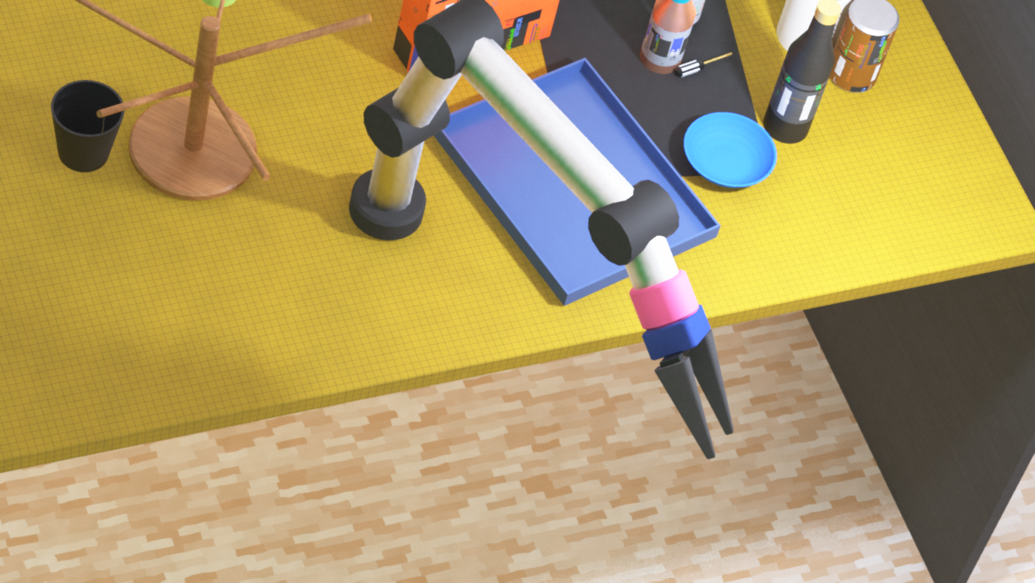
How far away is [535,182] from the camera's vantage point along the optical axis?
4.109m

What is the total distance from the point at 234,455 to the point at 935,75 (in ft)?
4.038

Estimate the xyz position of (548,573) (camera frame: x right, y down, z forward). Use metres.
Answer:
(0.045, 0.413, 4.862)

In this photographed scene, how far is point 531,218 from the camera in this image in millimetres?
4074

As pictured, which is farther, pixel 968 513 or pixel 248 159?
pixel 968 513

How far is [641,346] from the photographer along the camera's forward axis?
16.854ft

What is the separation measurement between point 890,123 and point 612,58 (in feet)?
1.208

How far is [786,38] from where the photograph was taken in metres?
4.306

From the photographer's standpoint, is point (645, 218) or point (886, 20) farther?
point (886, 20)

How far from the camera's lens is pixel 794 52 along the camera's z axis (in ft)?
13.495

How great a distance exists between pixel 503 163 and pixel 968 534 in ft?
3.625

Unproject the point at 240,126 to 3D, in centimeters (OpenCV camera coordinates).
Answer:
(-34.0, -20.2, 407.1)

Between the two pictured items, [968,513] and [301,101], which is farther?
[968,513]

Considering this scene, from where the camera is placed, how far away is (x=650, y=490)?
4981 mm

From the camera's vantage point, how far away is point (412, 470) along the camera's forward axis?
4.930 metres

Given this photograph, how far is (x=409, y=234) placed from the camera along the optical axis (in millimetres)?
4027

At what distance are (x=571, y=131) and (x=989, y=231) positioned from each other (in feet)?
2.421
